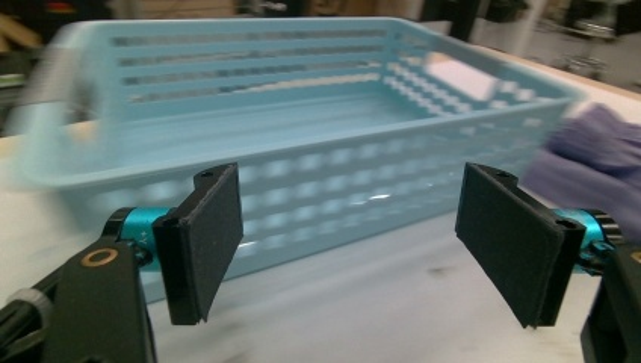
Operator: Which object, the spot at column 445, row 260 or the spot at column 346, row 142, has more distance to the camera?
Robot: The spot at column 445, row 260.
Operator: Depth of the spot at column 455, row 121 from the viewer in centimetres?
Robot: Around 16.7 centimeters.
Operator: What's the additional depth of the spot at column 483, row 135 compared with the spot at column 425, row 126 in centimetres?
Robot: Around 2.5 centimeters.
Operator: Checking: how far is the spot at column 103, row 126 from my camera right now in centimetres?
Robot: Around 24.4 centimeters.
